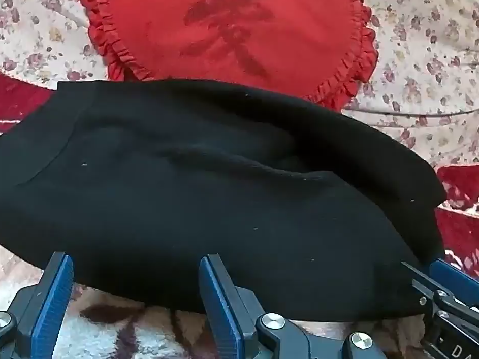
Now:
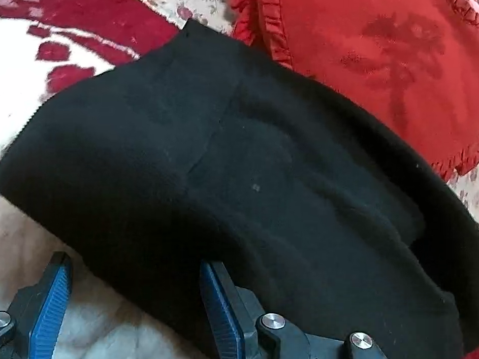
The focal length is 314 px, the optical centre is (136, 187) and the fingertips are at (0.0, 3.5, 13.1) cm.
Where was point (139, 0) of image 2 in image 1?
[28, 83]
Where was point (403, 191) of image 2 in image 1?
[270, 124]
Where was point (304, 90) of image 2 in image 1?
[154, 92]
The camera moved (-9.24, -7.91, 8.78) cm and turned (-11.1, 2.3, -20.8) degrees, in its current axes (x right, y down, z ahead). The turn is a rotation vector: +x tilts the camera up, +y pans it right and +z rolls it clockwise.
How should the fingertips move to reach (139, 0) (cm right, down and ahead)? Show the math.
Match in image 1: (28, 83)
Lens distortion: too large to triangulate
Depth ~ 25.7 cm
Right of the camera ~ 0.4 cm
Down from the camera ~ -17.6 cm
From the fingertips = (right, down, depth) - fingertips = (0.4, -17.6, 25.7) - (0.0, 3.5, 13.1) = (0.4, -21.1, 12.6) cm
Between the fingers? no
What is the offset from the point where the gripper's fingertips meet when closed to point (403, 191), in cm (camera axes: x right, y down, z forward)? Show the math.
Match in image 1: (270, 124)
Lens distortion: too large to triangulate
Depth ~ 18.8 cm
Right of the camera ~ 21.9 cm
Down from the camera ~ 0.3 cm
From the fingertips = (right, down, depth) - fingertips = (21.9, 0.3, 18.8) - (0.0, 3.5, 13.1) = (21.9, -3.2, 5.7) cm
Between the fingers? no
